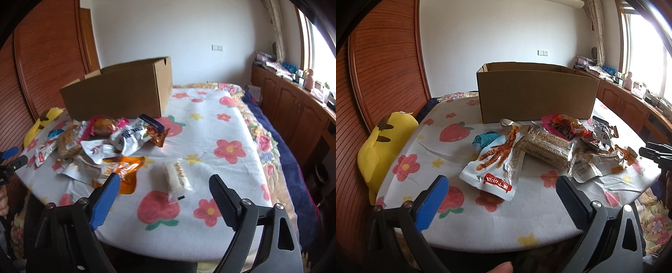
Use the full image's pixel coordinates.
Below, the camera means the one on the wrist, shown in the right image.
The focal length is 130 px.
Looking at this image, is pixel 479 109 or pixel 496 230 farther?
pixel 479 109

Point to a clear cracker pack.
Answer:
[548,147]

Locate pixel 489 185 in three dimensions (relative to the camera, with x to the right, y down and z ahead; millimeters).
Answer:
(-17, 59, 157)

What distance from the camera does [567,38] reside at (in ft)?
4.702

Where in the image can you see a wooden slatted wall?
(383,69)

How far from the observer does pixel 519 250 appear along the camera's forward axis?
10.2 cm

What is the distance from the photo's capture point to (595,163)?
0.569ft

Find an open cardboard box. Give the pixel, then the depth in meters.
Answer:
[536, 95], 0.264 meters

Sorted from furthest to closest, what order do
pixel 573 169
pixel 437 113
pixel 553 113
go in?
pixel 437 113 → pixel 553 113 → pixel 573 169

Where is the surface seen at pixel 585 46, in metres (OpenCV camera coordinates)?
(1.454, -1.647, 1.479)

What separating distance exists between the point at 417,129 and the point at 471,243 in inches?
12.13

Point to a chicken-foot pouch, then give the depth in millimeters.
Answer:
(495, 166), 180 millimeters

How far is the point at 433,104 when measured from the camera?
93.9cm

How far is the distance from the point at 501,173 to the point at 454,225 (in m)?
0.097

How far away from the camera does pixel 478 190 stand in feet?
0.543

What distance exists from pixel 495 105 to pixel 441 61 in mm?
1973

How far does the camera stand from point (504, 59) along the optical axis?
169.3cm

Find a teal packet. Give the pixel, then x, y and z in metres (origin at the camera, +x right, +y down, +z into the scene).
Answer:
(486, 139), at (-0.028, 0.001, 0.217)

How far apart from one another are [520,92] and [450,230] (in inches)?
10.68

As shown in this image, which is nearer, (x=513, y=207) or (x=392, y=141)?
(x=513, y=207)

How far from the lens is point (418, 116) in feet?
2.623

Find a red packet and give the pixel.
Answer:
(565, 126)

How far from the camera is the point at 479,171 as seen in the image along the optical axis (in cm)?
17.2
